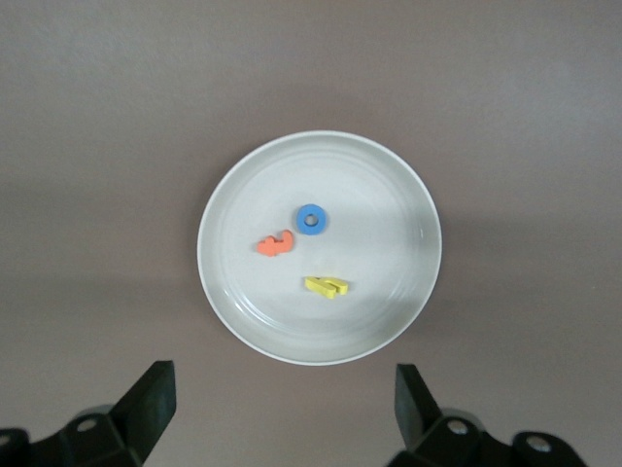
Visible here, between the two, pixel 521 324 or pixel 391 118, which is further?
pixel 521 324

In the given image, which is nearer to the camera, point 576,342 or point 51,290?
point 51,290

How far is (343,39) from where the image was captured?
11.33 inches

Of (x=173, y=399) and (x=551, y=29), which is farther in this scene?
(x=551, y=29)

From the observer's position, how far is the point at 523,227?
33.5 cm

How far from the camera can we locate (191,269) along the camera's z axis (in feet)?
1.076

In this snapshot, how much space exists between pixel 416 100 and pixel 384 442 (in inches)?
13.11

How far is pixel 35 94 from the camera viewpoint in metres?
0.285

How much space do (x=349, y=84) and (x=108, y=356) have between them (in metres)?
0.321

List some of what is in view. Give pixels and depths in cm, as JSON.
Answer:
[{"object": "plate", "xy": [368, 185], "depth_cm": 30.9}]

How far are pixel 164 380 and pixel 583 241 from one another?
1.208 ft

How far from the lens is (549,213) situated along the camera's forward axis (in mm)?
333

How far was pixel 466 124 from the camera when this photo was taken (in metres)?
0.310

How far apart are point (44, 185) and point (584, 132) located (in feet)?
1.482

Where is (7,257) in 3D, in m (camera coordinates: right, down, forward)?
(-0.259, 0.019, 0.315)

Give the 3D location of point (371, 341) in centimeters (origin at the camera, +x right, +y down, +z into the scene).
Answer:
(5.2, 9.5, 33.7)

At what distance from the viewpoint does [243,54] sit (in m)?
0.286

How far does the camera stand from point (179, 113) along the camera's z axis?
29.4 centimetres
